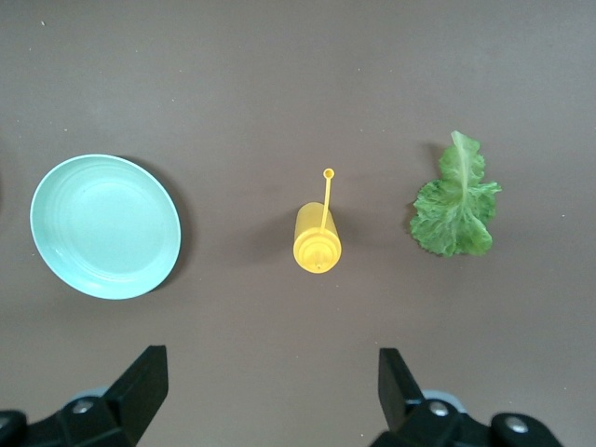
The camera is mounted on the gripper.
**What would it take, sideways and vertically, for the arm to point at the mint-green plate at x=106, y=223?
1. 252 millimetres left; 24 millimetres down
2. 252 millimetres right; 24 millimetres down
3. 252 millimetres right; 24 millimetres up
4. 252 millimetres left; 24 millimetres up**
4

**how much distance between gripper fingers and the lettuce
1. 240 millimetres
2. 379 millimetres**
2

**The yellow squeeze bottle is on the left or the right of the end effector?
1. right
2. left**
1

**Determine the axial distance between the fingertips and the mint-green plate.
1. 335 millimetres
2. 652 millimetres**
1

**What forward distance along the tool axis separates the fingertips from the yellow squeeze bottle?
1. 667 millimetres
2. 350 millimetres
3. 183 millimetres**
3

